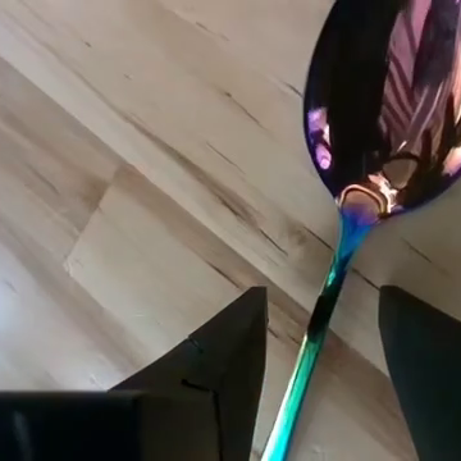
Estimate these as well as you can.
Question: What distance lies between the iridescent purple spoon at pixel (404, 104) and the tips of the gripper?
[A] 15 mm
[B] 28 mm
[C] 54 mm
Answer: C

